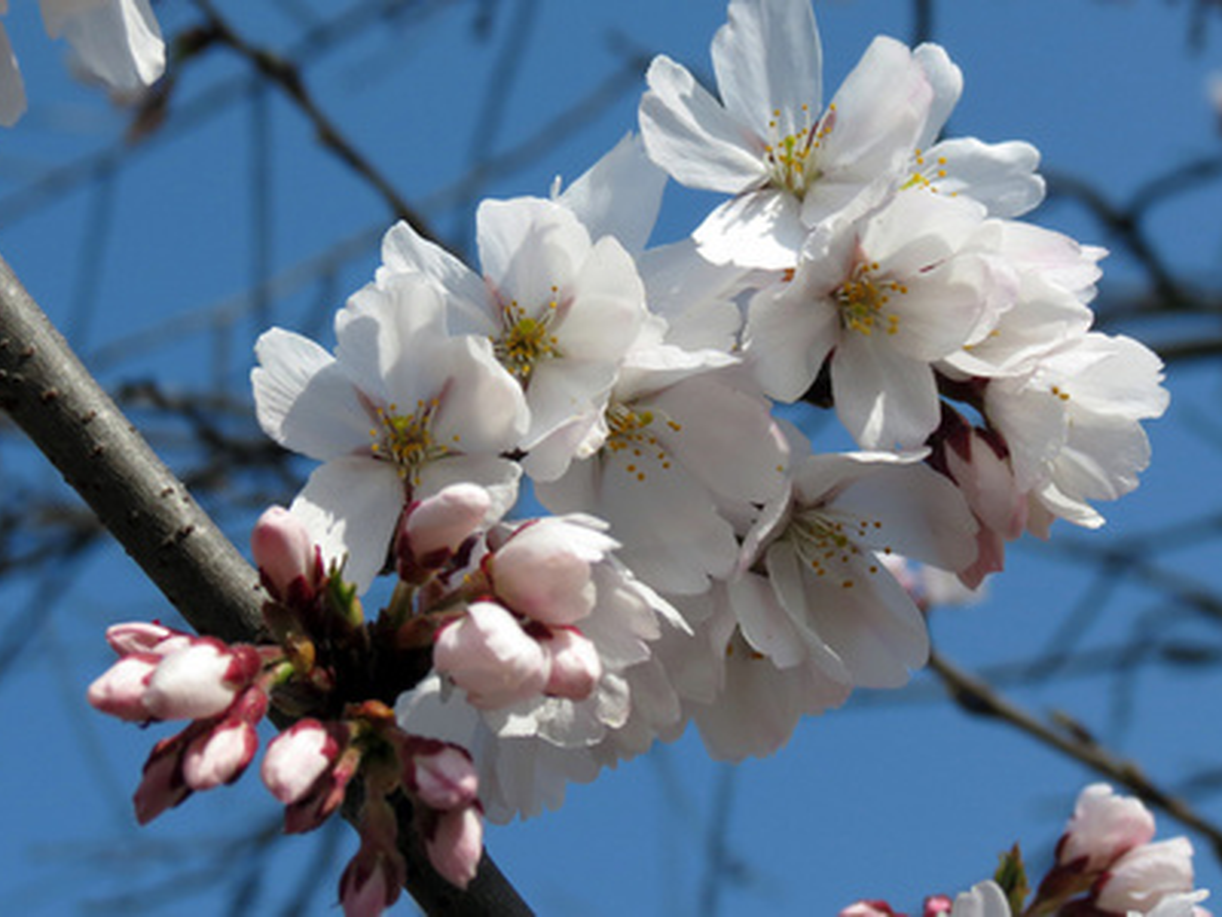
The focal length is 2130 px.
### will need to grip the cluster of buds on stem at (193, 698), how wide is it
Width-wise, the cluster of buds on stem at (193, 698) comes in at 1.8 cm.

### need width of the pink flower bud at (200, 680)
A gripper closing on the pink flower bud at (200, 680) needs an opening of about 0.8 cm.

### How wide should I open the fingers to get around the white petal at (878, 114)?
For the white petal at (878, 114), the width is 1.2 cm.

### Give the true size of the white petal at (878, 114) along its longest axis.
The object referred to as the white petal at (878, 114) is roughly 1.9 cm long.

